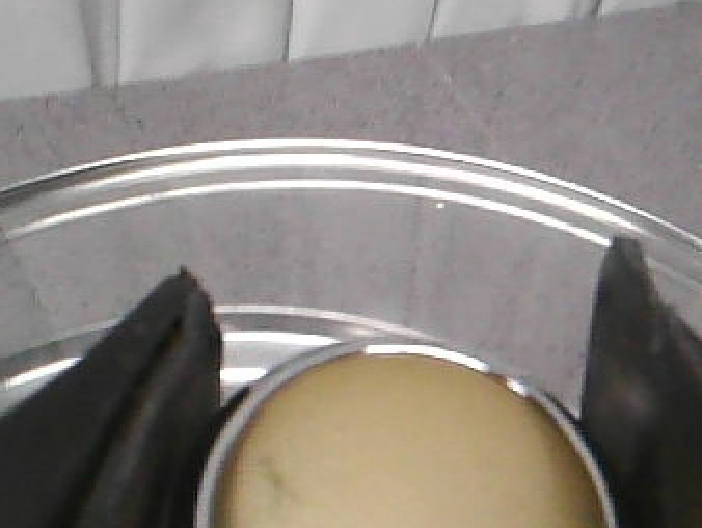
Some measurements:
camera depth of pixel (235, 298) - 22 centimetres
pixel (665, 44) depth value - 64 centimetres
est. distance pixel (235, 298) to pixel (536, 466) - 13 centimetres
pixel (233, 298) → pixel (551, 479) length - 13 centimetres
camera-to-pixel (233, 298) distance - 22 centimetres
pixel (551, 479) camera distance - 10 centimetres
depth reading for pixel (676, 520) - 10 centimetres
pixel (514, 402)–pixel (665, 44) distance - 59 centimetres
